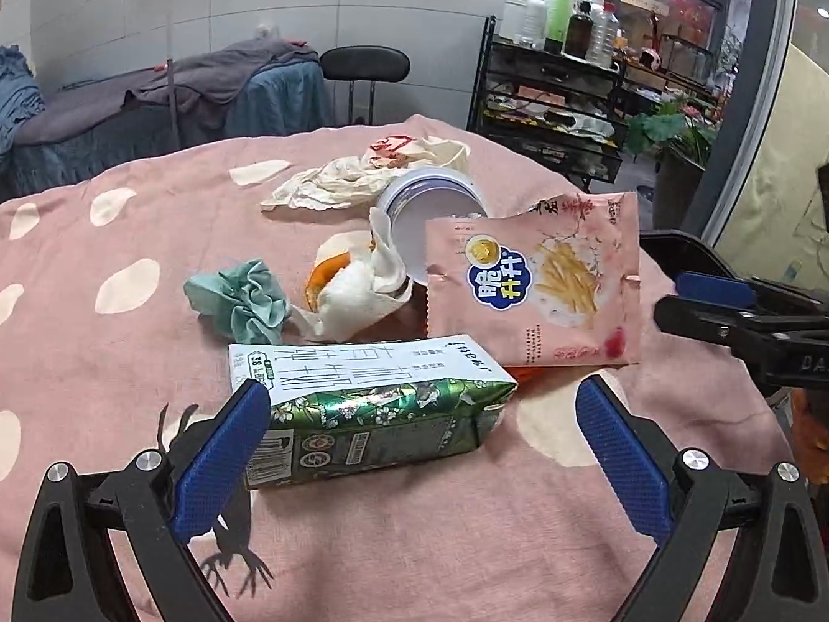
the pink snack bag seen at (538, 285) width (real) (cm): 9
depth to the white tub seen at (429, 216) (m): 0.24
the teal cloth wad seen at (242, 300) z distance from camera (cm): 18
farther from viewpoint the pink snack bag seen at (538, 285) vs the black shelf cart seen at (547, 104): black shelf cart
